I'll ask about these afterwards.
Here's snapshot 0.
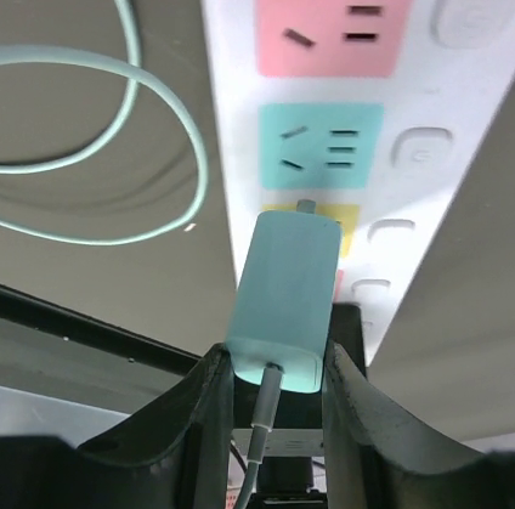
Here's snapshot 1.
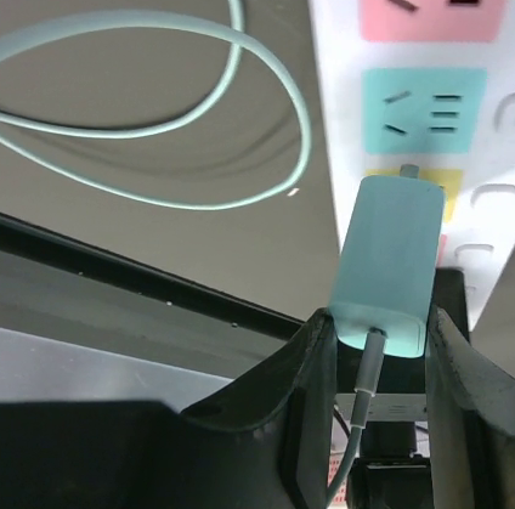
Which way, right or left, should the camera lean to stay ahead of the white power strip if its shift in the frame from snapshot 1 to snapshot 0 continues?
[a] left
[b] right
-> [a] left
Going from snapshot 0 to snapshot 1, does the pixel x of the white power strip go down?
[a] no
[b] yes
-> [a] no
